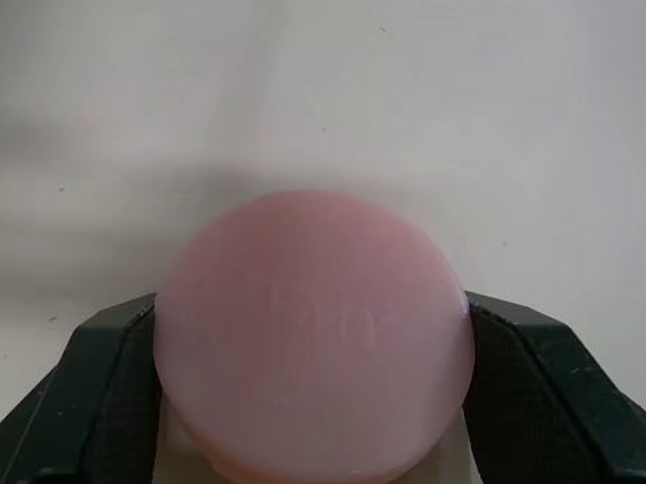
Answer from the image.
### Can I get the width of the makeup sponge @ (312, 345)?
5 centimeters

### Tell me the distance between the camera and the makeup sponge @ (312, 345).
8 centimeters

